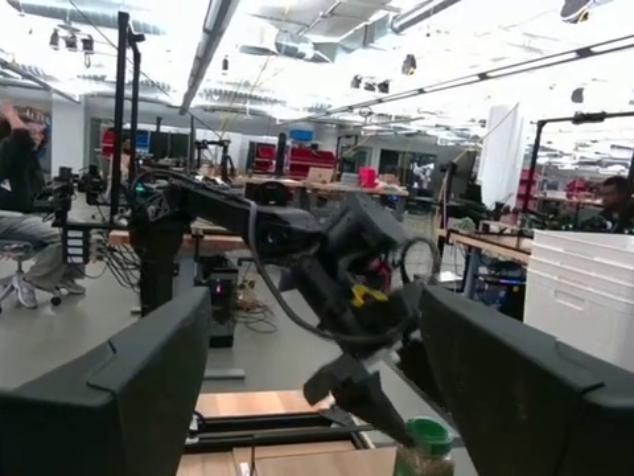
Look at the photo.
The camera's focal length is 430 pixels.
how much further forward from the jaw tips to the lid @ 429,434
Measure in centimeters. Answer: approx. 22.9cm
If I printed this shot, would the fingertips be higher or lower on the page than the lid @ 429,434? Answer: higher
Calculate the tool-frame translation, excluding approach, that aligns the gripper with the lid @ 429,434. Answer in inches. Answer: 5.6in right, 10.9in down
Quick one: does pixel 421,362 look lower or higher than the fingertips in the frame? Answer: lower
